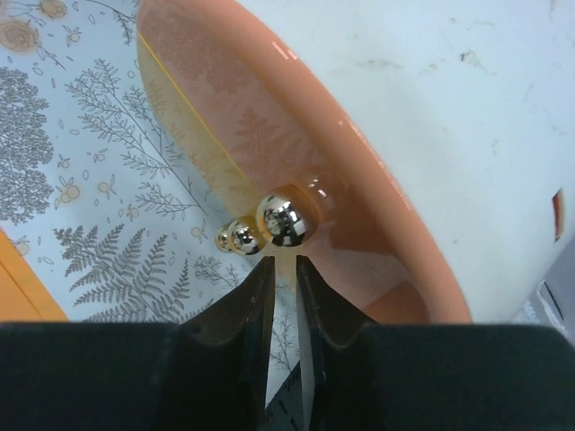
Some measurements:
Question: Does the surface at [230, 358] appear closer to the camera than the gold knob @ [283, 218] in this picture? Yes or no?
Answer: yes

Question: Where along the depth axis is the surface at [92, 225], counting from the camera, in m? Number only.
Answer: 0.301

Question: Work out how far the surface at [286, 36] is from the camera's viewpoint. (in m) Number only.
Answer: 0.094

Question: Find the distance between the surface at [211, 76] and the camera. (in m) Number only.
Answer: 0.125

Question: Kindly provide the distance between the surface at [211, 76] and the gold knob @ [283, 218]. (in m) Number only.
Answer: 0.057

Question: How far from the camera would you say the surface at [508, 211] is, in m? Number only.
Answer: 0.101

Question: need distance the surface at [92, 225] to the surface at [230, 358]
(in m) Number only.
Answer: 0.302

